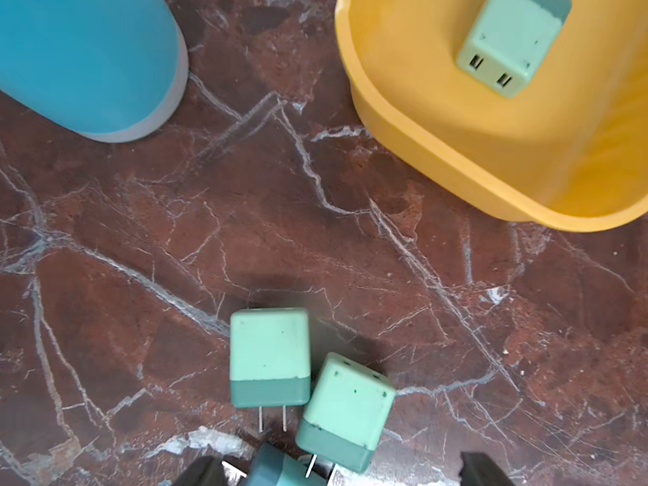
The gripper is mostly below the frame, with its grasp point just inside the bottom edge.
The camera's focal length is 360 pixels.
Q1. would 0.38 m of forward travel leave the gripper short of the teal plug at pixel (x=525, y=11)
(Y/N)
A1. N.

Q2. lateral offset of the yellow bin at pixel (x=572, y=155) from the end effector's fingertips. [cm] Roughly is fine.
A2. 14 cm to the right.

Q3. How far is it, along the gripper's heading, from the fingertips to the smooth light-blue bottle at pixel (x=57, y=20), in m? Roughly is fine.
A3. 0.09 m.

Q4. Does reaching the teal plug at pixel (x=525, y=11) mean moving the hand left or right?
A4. Right.

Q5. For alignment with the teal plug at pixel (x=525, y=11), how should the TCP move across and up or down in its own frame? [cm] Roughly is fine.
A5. 9 cm to the right and 11 cm up.

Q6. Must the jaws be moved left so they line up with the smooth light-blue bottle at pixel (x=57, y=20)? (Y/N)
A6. Y.

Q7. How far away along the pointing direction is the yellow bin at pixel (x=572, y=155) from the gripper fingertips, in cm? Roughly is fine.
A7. 16 cm.

